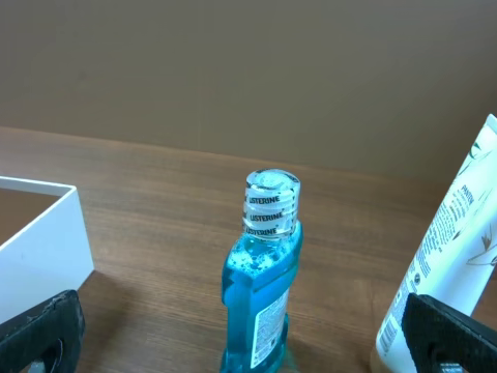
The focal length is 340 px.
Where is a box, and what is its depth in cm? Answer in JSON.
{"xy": [7, 253], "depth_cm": 23.6}
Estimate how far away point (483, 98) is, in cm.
52.8
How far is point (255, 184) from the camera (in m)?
0.19
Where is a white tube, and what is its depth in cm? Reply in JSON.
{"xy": [467, 234], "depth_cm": 18.4}
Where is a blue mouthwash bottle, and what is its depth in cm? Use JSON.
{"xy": [260, 268], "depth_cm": 18.6}
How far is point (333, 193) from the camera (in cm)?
54.6
